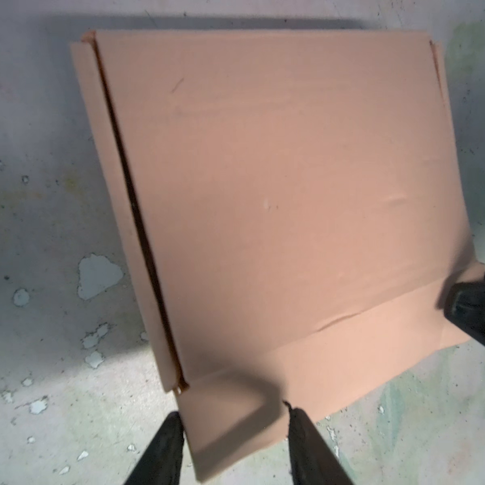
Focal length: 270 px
Before approaching the box at pixel (x=276, y=145), how far must I move horizontally and vertically to be lined up? [cm] Round it.

1 right, then 8 up

How far to go forward till I'm level with the box at pixel (x=276, y=145)? [cm] Round it.

4

